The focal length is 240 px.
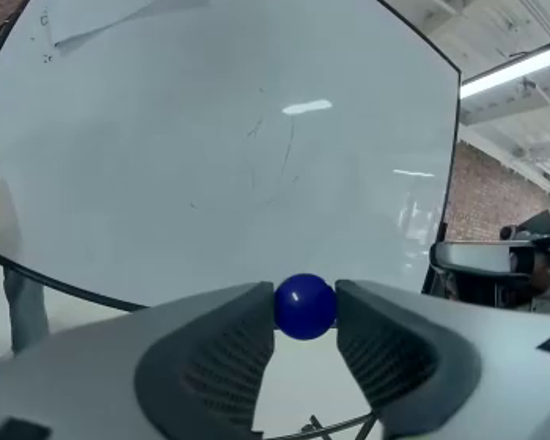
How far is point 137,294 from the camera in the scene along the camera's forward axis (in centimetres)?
44.5

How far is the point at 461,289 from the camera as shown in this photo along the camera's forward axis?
22.0 centimetres

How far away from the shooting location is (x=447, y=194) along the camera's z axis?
0.717 meters

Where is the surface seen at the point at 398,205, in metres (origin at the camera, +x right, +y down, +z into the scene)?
(0.358, -0.033, 0.642)

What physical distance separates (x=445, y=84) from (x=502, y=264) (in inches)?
31.86

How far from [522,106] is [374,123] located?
3.712 metres

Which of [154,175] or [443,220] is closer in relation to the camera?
[154,175]

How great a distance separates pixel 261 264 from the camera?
0.524 metres

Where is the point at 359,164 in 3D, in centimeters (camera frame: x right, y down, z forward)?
(21.3, -13.7, 56.7)

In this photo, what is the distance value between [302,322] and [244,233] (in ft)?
1.299

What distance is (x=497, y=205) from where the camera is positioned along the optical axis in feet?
11.065

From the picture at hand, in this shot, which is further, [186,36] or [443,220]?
[443,220]

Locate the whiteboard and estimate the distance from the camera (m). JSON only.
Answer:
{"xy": [272, 124], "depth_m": 0.472}

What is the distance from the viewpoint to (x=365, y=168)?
57.7 centimetres

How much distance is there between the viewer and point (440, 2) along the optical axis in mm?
1069

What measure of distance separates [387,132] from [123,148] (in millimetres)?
633

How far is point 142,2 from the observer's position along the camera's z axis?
323 millimetres

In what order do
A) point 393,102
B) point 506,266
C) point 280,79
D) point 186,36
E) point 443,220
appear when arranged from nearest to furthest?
point 506,266, point 186,36, point 280,79, point 393,102, point 443,220

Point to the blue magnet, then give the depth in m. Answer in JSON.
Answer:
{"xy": [307, 305], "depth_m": 0.109}
